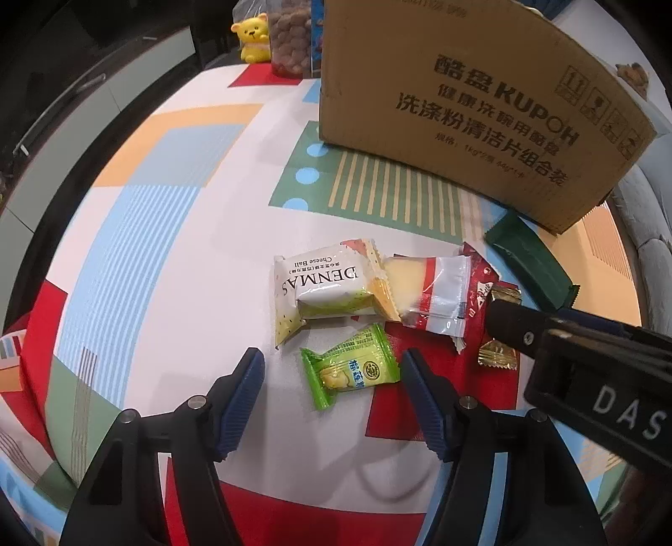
<question>Estimate the camera's range to the red-and-white cracker pack seen at (433,294). Give it in centimeters.</question>
<answer>12.1 centimeters.</answer>
<question>Range to the small green snack packet seen at (351,369)? Give it in centimeters.</question>
<answer>11.5 centimeters.</answer>
<question>The patterned bench seen at (176,235): less than 20 centimeters from camera?</question>
<answer>Yes.</answer>
<question>Camera distance of point (258,326)? Give it in centimeters.</question>
<answer>13.4 centimeters.</answer>
